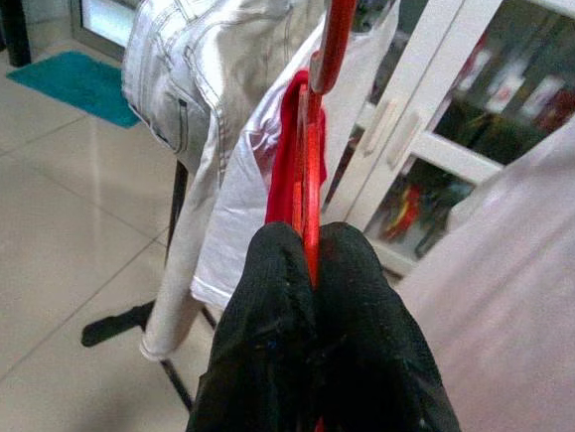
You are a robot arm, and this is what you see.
In this image, the depth of point (372,345) is roughly 6.1 centimeters.
Comparing how far point (265,250) and point (374,130) are from the camera, the farther is point (374,130).
The distance between the lens and point (285,295) is 6.6 centimeters.
Point (240,32) has a depth from the camera of 31.1 centimeters.
The z-distance from the camera to point (96,278) is 95.5 centimeters.
The estimated distance from point (285,295) to point (265,250) is 1.4 centimeters.
